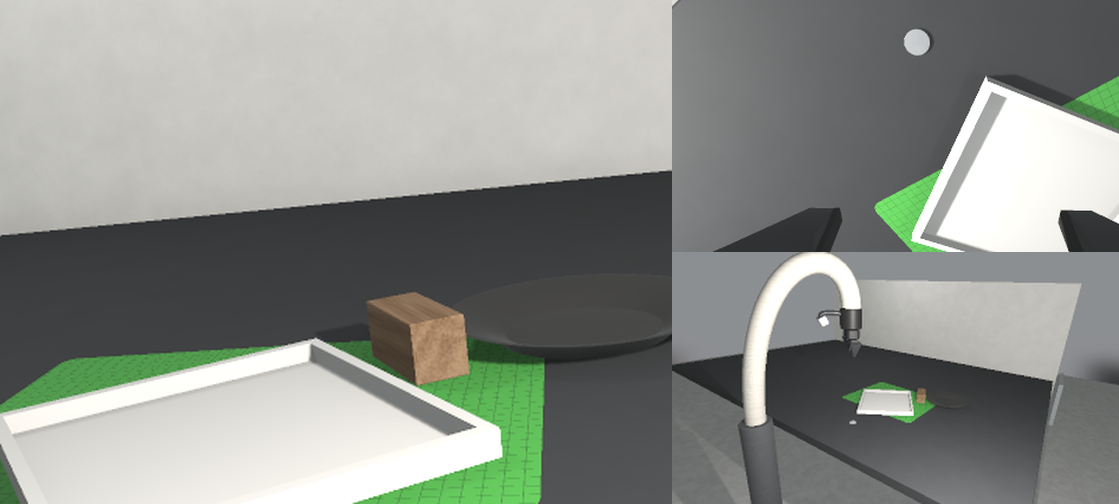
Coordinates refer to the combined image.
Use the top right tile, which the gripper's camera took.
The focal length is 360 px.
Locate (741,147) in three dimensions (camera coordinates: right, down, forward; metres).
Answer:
(-0.148, 0.022, 0.376)

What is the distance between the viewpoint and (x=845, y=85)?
33.2 centimetres

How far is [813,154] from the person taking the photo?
0.369m

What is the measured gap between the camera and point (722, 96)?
13.93 inches

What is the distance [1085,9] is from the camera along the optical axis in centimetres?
27.4

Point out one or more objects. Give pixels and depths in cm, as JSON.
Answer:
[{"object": "coin", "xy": [917, 42], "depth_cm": 30.4}, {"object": "tray", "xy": [1033, 179], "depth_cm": 34.3}]

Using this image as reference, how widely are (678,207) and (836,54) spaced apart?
0.843 ft

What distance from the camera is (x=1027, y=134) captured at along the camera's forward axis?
32.3cm

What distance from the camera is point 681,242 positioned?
44.6cm

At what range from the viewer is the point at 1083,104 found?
1.005ft

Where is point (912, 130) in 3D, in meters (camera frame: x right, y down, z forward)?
(0.017, 0.005, 0.342)

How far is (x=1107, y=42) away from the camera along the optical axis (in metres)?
0.281
